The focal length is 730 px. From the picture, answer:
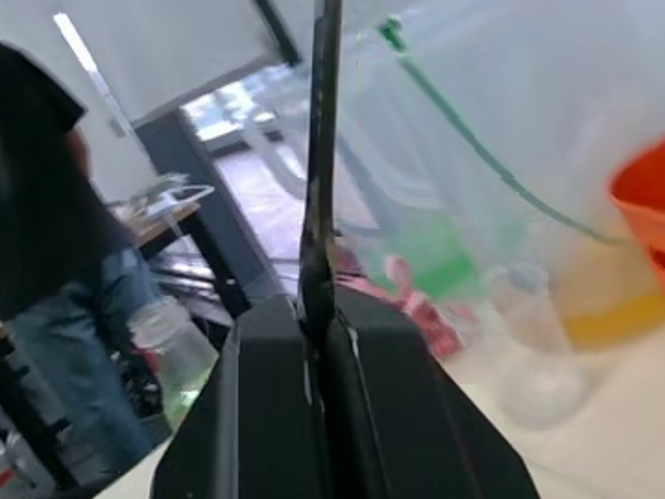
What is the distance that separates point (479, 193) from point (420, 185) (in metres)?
0.07

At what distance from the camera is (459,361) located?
64.1 cm

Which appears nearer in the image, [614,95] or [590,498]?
[590,498]

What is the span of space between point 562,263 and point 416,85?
17.3cm

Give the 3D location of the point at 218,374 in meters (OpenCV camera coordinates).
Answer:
(-0.012, 0.013, 0.073)

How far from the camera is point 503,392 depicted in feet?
1.74

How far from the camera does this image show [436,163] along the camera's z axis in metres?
0.59

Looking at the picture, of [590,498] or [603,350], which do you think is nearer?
[590,498]

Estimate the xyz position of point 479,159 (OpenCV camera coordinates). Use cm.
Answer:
(10.9, -6.7, 56.1)

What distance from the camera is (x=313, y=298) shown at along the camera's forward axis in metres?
0.08

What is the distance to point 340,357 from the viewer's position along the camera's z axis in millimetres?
76

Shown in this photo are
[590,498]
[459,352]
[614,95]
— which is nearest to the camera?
[590,498]

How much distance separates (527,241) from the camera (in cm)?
58.4

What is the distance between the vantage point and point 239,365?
0.235ft

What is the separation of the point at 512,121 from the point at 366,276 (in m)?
0.30

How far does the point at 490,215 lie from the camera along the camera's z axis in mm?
593

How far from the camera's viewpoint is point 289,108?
66.6 centimetres

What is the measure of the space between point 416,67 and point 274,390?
487 millimetres

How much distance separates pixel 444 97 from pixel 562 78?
0.264ft

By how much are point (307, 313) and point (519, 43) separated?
18.68 inches

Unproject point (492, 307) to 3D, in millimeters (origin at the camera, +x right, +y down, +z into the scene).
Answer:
(115, 42, 543)

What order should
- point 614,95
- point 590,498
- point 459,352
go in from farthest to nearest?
point 459,352, point 614,95, point 590,498

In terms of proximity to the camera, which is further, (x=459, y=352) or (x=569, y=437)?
(x=459, y=352)
